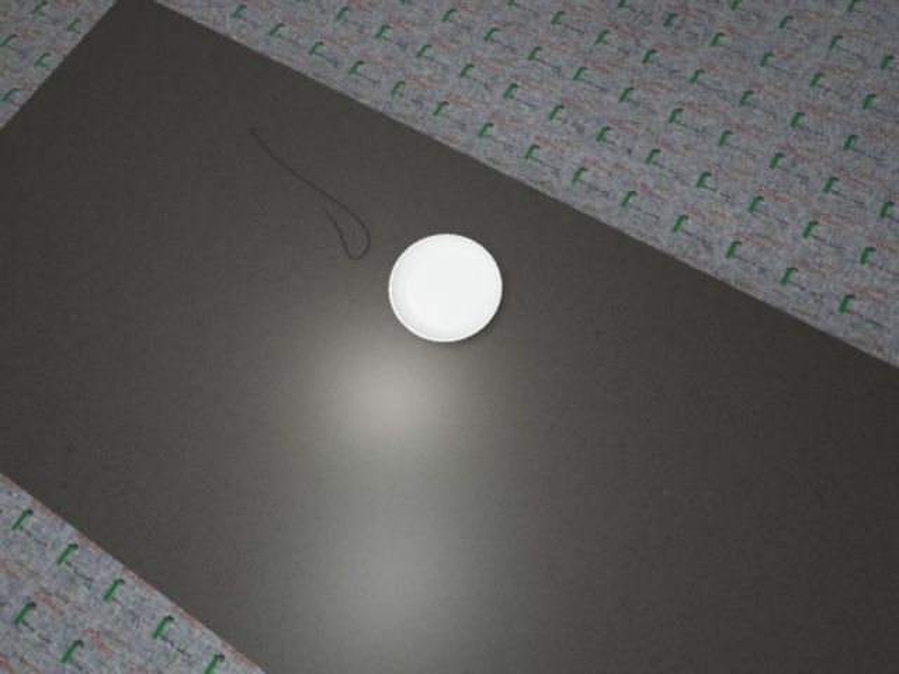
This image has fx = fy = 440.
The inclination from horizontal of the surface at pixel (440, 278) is 0°.
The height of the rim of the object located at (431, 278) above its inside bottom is 1.4 centimeters.
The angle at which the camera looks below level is 77°.
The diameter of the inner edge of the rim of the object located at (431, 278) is 14.2 centimeters.
